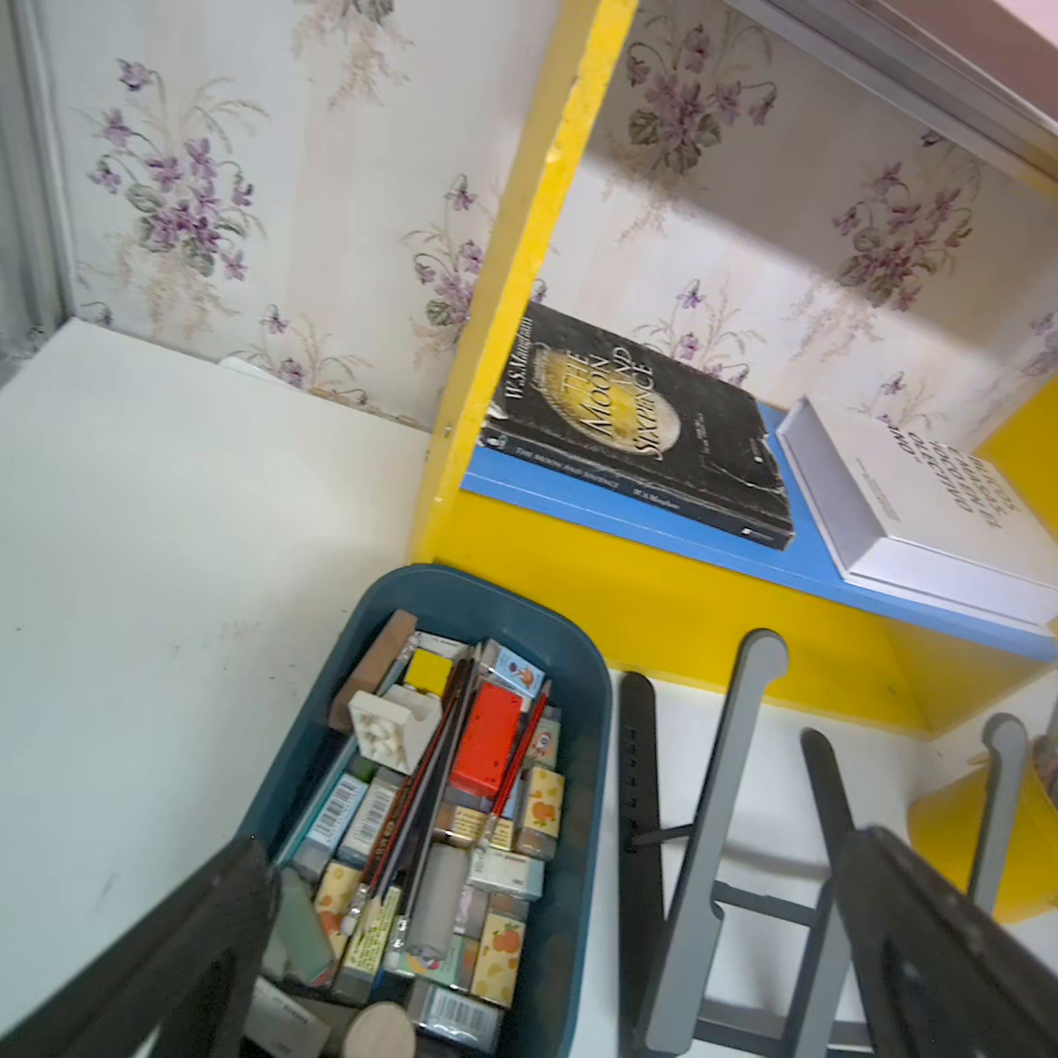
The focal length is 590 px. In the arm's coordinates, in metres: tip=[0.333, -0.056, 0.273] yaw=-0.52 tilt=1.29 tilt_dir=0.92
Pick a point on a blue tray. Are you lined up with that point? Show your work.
Blue tray: pixel (460, 607)
Spot straight below the gripper: (325, 1054)
Error right in the image: about 0.023 m
Error up in the image: about 0.214 m
Image right, in the arm's axes = (cos(yaw), sin(yaw)) = (cos(-0.52), sin(-0.52)) = (0.868, -0.497)
Image up, in the arm's axes = (-sin(yaw), cos(yaw)) = (0.497, 0.868)
Move = error right * image right + error up * image up = 0.023 * (0.868, -0.497) + 0.214 * (0.497, 0.868) = (0.126, 0.174) m
New position = tip + move = (0.333, -0.056) + (0.126, 0.174) = (0.459, 0.118) m
Length of the move = sqrt(0.126^2 + 0.174^2) = 0.215 m
Lined up (within 0.02 m)? 0.215 >= 0.02, so no
